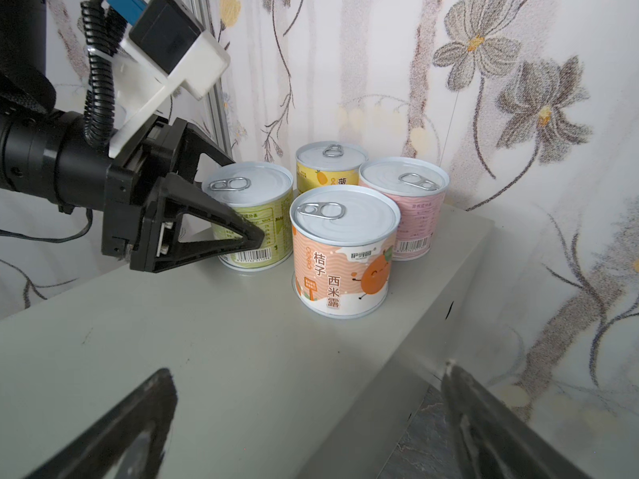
depth difference (the spot at pixel (447, 86) farther than the spot at pixel (550, 97)) (inches): 2.4
the spot at pixel (324, 267) distance to camera (inches): 6.8
sensor-to-spot at pixel (225, 36) distance (inches): 23.8
distance camera to the spot at pixel (109, 42) (inches): 5.3
distance from camera to the spot at pixel (24, 318) (inches): 7.3
the spot at pixel (4, 86) depth estimate (inches): 5.8
